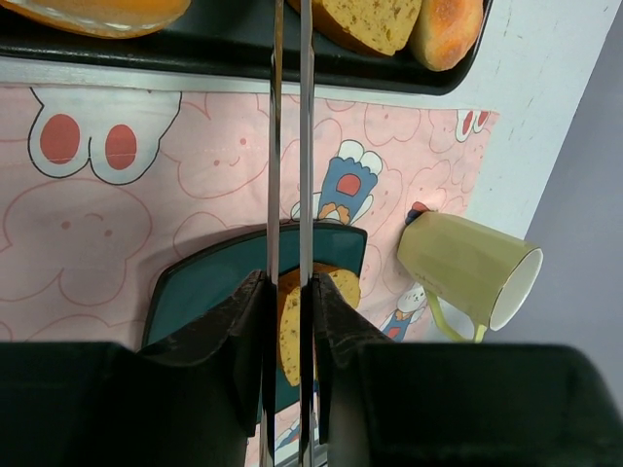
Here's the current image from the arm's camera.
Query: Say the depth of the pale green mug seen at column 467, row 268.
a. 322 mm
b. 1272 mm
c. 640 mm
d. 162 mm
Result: a
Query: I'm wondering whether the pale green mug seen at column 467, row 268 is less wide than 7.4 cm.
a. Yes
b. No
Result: b
